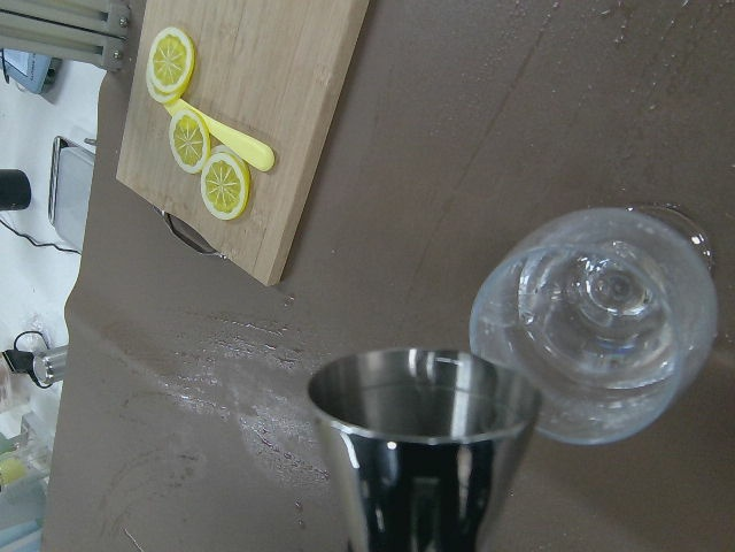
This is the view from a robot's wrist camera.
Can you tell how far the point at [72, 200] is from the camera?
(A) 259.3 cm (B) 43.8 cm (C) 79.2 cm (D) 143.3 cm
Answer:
(C) 79.2 cm
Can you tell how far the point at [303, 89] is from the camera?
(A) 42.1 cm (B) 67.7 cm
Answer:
(A) 42.1 cm
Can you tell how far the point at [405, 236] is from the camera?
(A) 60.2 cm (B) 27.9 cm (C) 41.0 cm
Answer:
(C) 41.0 cm
